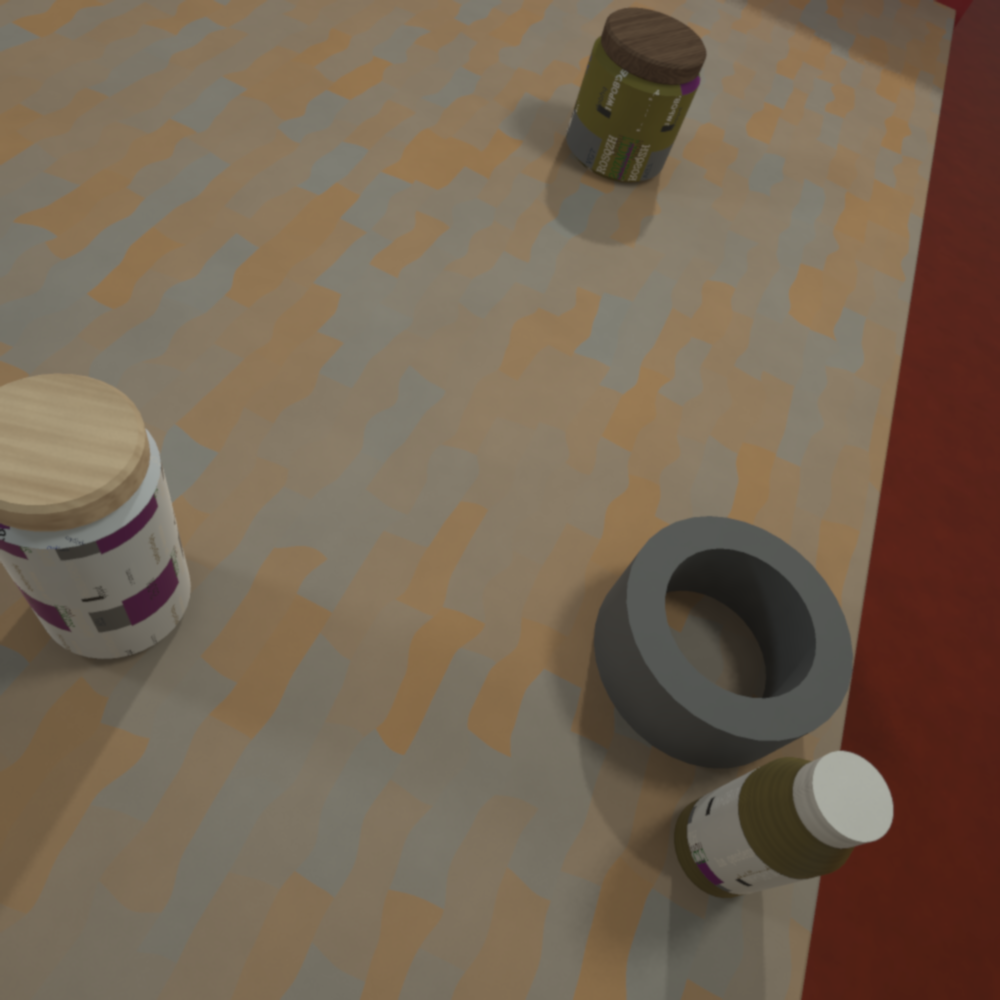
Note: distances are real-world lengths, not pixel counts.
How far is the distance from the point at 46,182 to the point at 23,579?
327 millimetres

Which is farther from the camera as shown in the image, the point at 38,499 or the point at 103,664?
the point at 103,664

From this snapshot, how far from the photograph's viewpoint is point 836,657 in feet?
1.202

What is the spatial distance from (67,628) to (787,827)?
0.933 ft

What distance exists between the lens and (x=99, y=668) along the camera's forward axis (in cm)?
33.8

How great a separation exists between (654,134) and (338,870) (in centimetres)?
53.4

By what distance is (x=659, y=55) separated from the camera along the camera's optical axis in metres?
0.546

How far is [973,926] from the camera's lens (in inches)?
42.17

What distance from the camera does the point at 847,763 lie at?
27.5 cm

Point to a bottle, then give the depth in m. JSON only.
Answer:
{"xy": [782, 824], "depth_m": 0.280}

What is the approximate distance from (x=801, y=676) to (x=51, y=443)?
32.4cm

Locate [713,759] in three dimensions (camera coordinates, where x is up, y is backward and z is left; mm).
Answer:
(-121, -363, -100)

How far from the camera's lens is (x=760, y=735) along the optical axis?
336mm

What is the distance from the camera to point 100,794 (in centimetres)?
31.2

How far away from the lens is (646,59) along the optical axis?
0.541 meters

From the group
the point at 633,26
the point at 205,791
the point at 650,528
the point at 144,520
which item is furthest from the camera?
the point at 633,26

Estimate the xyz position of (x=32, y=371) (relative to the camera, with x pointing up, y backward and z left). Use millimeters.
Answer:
(68, -411, 247)
